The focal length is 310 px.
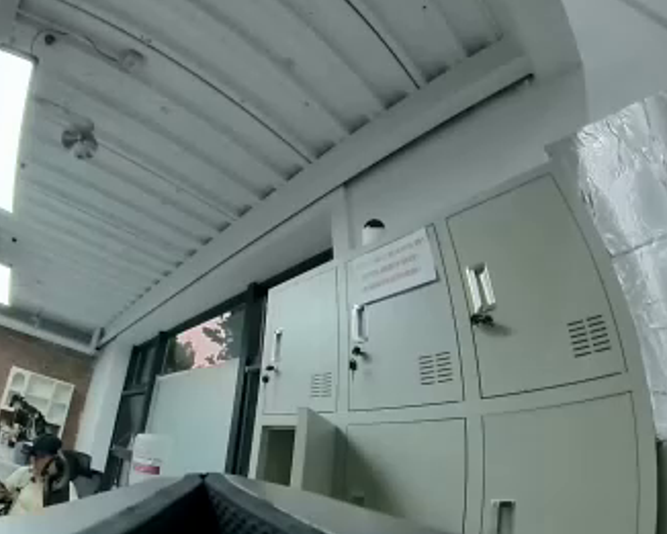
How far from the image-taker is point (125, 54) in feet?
3.864

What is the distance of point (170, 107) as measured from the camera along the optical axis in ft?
4.842

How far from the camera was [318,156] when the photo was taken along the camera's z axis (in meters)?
1.907

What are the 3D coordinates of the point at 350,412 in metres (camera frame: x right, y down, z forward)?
(0.055, 0.328, 0.687)

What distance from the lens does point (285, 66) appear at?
144.6 cm

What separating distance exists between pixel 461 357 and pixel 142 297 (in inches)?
133.15

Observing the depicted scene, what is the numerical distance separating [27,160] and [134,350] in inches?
120.47

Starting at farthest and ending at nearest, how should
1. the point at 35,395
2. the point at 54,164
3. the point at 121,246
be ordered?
1. the point at 35,395
2. the point at 121,246
3. the point at 54,164

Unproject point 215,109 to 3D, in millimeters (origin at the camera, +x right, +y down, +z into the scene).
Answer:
(-572, -880, 1550)

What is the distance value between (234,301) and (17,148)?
1979mm

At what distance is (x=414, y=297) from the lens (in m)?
0.745

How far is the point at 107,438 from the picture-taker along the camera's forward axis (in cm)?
277.2

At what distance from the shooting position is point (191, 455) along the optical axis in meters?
1.977

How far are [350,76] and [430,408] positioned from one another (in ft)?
5.021

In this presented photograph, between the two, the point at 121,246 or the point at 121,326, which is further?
the point at 121,326

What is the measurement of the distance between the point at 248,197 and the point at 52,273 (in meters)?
2.488

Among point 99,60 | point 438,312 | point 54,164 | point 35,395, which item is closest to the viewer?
point 438,312

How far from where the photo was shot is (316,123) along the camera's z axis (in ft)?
5.673

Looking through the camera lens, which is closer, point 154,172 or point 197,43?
point 197,43

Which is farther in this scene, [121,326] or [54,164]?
[121,326]

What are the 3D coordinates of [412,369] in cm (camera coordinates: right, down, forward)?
(17.4, 20.8, 66.2)

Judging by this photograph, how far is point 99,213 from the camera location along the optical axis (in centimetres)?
196.1

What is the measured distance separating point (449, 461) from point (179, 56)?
182.3cm
